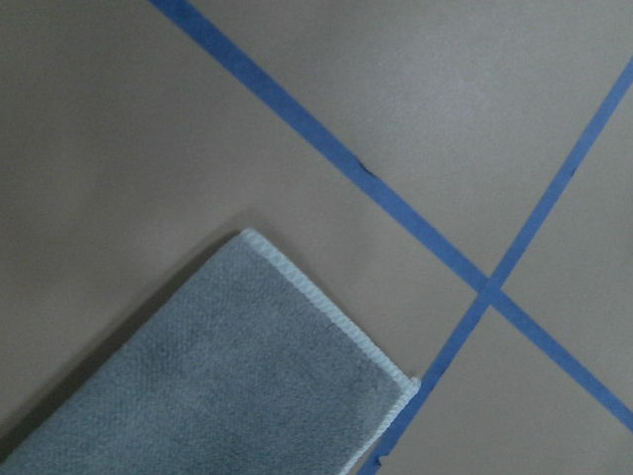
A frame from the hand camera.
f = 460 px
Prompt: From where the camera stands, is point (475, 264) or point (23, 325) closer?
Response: point (23, 325)

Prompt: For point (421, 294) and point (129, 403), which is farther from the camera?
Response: point (421, 294)

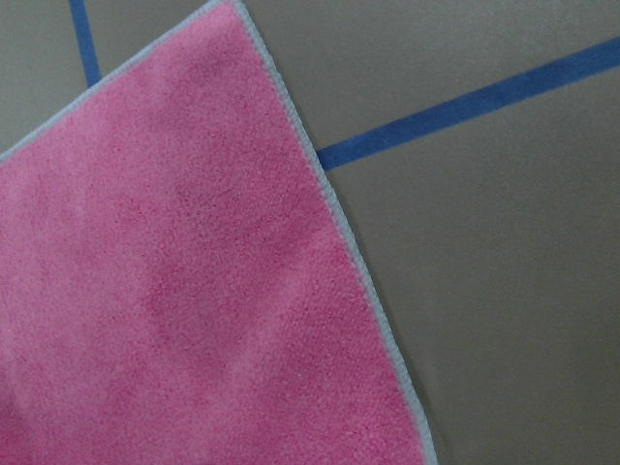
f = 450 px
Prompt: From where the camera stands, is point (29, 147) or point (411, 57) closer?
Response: point (411, 57)

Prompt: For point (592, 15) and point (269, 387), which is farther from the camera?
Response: point (269, 387)

